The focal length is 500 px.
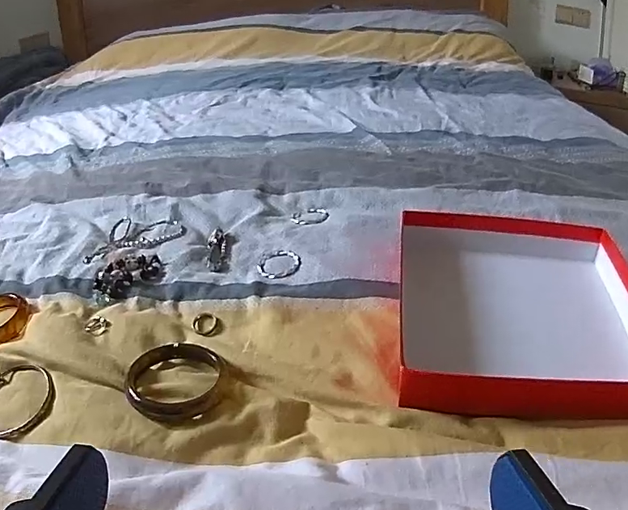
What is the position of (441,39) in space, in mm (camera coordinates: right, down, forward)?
(417, -717, 1497)

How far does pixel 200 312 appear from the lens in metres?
0.410

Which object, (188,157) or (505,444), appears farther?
(188,157)

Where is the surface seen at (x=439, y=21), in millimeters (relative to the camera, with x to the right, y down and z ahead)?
(436, -826, 1573)

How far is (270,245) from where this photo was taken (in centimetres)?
49.7

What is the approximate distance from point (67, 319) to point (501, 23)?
6.404 feet

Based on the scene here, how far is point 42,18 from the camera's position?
185.1 cm

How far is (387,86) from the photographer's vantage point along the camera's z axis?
109.3 cm

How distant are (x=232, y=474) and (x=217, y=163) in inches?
20.16

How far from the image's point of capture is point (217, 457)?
0.288 m

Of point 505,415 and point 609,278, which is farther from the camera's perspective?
point 609,278

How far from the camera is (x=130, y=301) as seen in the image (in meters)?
0.422

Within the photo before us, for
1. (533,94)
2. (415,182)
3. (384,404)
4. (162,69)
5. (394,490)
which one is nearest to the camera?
(394,490)

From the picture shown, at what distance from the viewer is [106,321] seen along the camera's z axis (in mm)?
396

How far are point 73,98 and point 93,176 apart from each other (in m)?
0.765

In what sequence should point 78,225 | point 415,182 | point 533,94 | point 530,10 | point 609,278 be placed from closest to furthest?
point 609,278 → point 78,225 → point 415,182 → point 533,94 → point 530,10

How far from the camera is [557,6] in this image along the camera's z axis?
1.781 m

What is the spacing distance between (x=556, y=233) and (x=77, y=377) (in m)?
0.440

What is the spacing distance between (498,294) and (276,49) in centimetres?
129.4

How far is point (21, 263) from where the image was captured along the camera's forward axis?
0.485 meters

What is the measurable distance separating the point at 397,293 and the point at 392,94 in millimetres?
722

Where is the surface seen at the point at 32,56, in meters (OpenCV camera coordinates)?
(-1.222, -0.915, 1.831)

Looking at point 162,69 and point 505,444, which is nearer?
point 505,444
